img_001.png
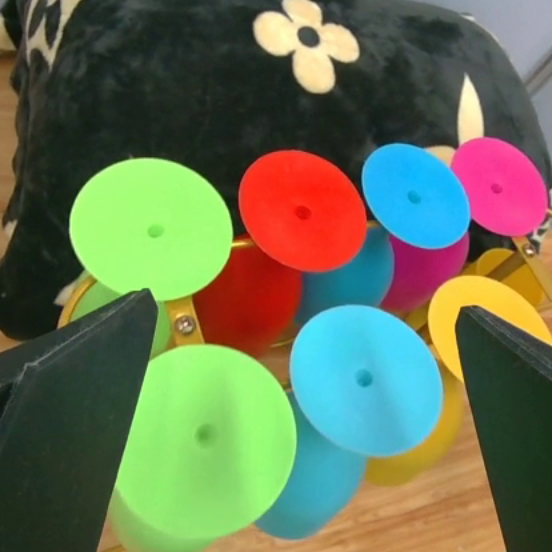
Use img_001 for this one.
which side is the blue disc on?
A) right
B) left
A)
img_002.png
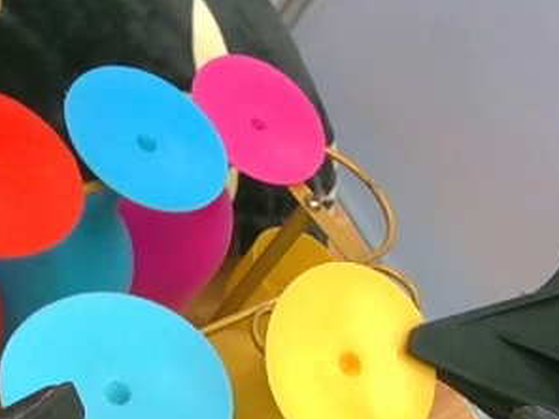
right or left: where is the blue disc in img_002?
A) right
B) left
B)
